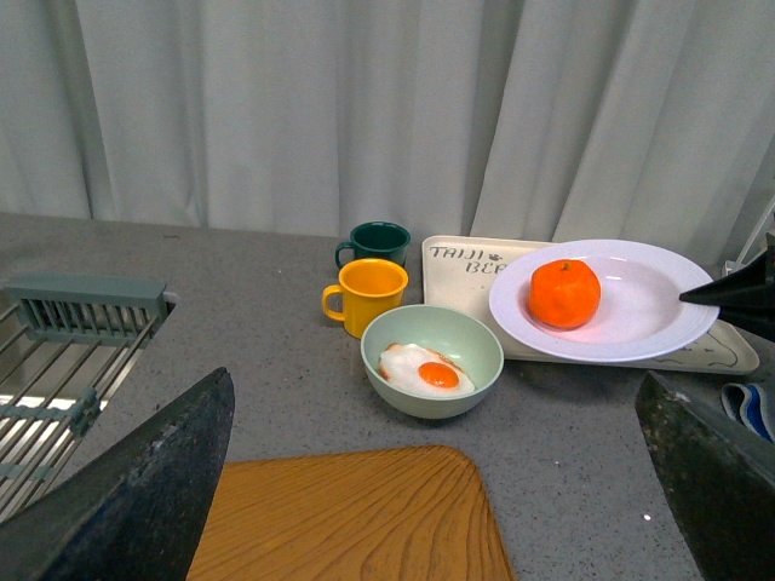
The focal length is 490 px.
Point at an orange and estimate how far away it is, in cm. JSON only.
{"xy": [564, 293], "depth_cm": 46.2}
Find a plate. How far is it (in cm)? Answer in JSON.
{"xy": [642, 315], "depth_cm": 46.5}
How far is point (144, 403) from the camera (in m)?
0.45
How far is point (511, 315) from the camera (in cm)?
46.8
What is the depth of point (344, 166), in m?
0.70
